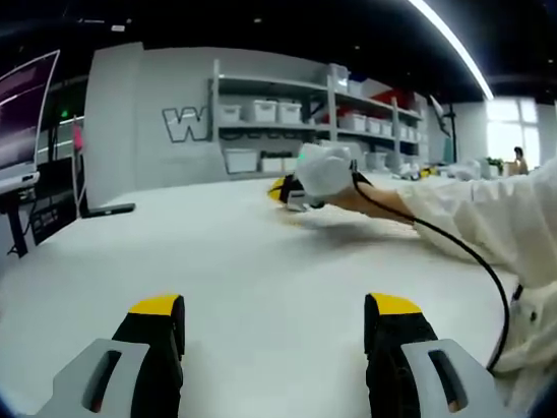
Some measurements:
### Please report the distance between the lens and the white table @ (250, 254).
264 mm

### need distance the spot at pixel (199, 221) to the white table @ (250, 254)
195 mm

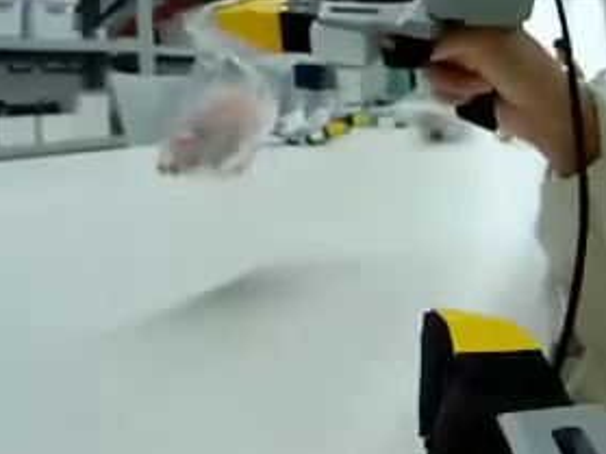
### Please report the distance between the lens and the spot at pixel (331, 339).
255 mm

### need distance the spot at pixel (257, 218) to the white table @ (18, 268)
271 mm

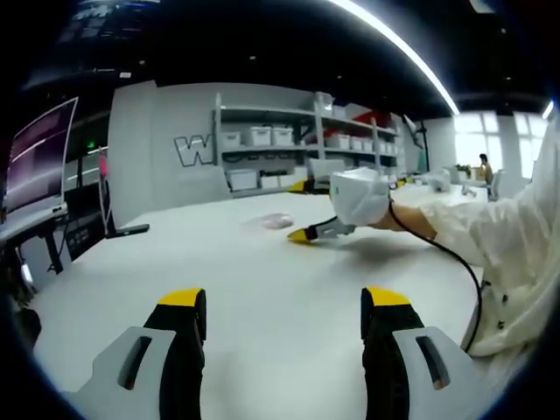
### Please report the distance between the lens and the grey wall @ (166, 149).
2235 mm

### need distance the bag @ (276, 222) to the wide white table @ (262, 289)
253 mm

